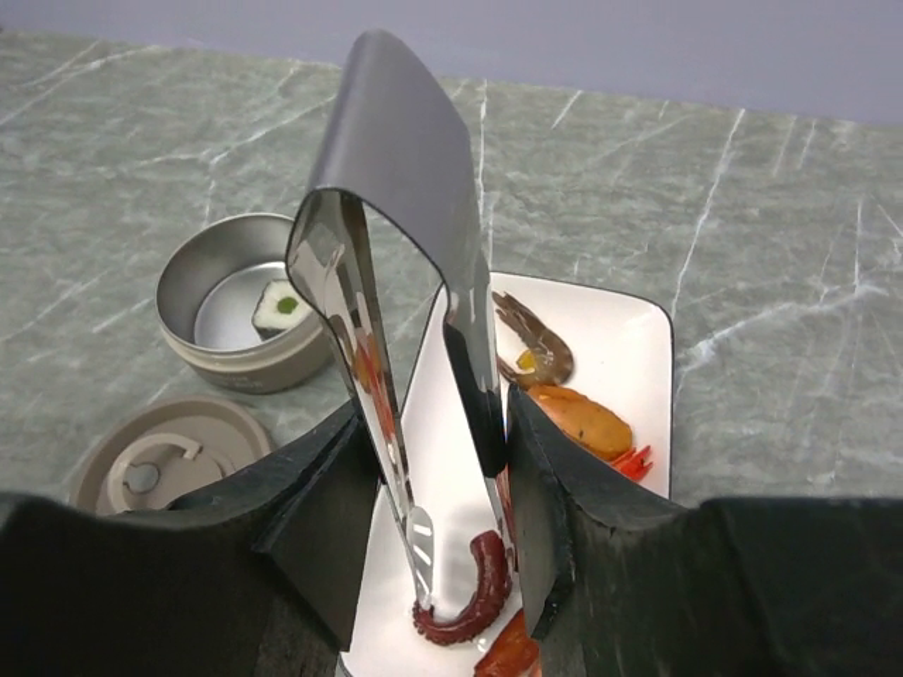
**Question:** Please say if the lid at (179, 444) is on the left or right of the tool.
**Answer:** Left.

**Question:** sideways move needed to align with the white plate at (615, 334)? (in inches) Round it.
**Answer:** 4 in right.

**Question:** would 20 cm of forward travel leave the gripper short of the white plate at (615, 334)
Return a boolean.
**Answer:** False

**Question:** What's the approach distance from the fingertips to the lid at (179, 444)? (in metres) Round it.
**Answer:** 0.08 m.

